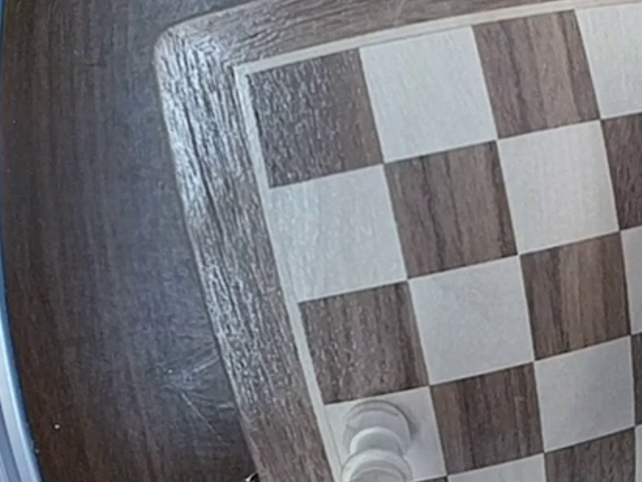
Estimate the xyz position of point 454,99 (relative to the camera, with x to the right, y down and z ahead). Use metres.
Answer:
(0.033, -0.036, 0.128)

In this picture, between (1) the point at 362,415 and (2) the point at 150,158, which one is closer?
(1) the point at 362,415

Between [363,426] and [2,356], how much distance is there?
14.5 cm

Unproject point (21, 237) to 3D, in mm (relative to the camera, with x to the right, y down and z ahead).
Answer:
(-110, -1, 174)

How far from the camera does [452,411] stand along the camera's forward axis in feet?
0.46

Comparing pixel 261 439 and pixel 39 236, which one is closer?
pixel 261 439

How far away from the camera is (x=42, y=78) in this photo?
165 millimetres

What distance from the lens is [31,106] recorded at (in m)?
0.17

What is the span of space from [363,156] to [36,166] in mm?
118

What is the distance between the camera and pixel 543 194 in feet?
0.42

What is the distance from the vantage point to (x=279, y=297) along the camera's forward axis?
0.14 metres

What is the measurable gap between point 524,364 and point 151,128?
0.13 metres

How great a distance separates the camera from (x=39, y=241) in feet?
0.57

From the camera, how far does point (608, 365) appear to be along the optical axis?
13.2cm

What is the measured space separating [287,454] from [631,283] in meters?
0.11

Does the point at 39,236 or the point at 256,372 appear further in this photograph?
the point at 39,236

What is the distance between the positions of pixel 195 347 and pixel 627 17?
0.17 m

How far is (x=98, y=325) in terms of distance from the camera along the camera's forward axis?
0.17 m

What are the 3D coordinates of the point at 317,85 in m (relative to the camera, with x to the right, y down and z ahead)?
(-0.001, -0.040, 0.131)

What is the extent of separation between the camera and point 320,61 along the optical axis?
130mm

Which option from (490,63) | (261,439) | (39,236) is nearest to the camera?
(490,63)

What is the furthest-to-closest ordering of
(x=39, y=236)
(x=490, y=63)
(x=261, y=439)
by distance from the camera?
(x=39, y=236) > (x=261, y=439) > (x=490, y=63)
